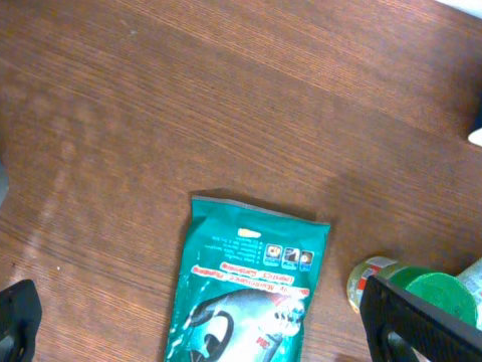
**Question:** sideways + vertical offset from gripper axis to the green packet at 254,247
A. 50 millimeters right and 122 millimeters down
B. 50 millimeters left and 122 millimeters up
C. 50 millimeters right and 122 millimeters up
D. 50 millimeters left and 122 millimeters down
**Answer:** A

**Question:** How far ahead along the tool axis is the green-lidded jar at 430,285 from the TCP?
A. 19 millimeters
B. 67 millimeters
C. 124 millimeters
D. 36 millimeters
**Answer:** C

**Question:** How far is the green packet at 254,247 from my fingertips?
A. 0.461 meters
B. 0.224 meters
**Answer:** B

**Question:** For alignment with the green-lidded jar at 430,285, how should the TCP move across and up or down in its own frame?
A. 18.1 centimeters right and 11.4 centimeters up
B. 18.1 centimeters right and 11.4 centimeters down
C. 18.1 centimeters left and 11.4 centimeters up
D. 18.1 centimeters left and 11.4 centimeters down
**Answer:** B

